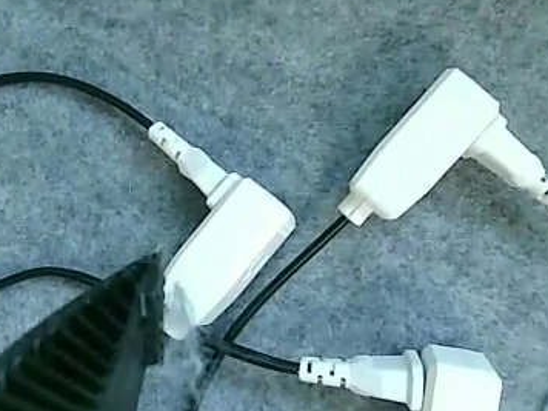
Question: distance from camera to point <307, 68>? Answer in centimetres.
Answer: 24.9 cm.

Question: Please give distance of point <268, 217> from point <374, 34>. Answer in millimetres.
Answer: 79 mm.

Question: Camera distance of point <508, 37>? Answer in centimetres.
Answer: 24.5 cm.

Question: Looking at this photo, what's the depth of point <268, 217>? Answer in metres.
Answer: 0.221 m.

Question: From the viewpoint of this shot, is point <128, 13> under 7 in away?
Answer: Nope.

